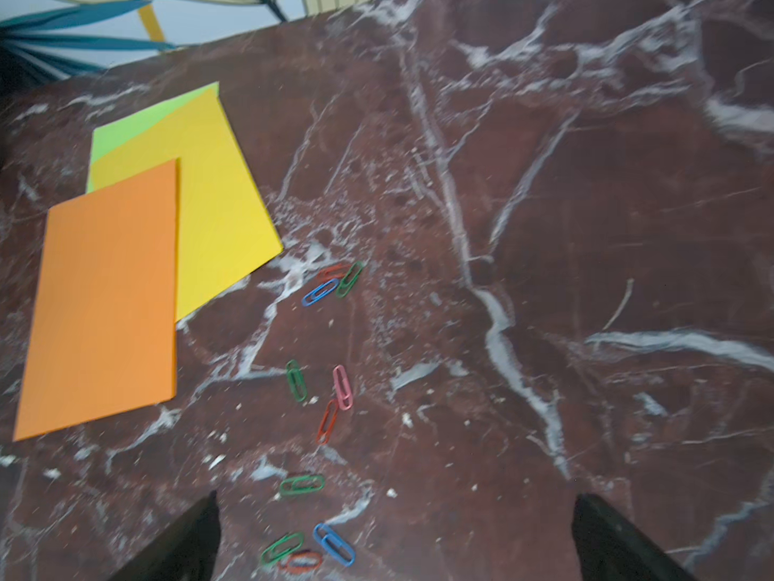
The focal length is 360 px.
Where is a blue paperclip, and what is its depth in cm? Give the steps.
Pixel: (331, 542)
Endpoints: (315, 527), (353, 562)
Apparent size = √((353 - 315)² + (562 - 527)²) = 52 px
Actual size ≈ 3.0 cm
Distance = focal length × actual size / apparent size = 360 × 3.0 / 52 = 20.8 cm
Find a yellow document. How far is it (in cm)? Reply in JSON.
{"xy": [228, 240], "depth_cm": 30.0}
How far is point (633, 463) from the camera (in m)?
0.192
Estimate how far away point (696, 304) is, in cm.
20.8
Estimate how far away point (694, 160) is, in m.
0.233
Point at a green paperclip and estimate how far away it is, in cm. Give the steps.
Pixel: (271, 555)
Endpoints: (261, 562), (302, 535)
Apparent size = √((302 - 261)² + (562 - 535)²) = 49 px
Actual size ≈ 3.0 cm
Distance = focal length × actual size / apparent size = 360 × 3.0 / 49 = 22.0 cm
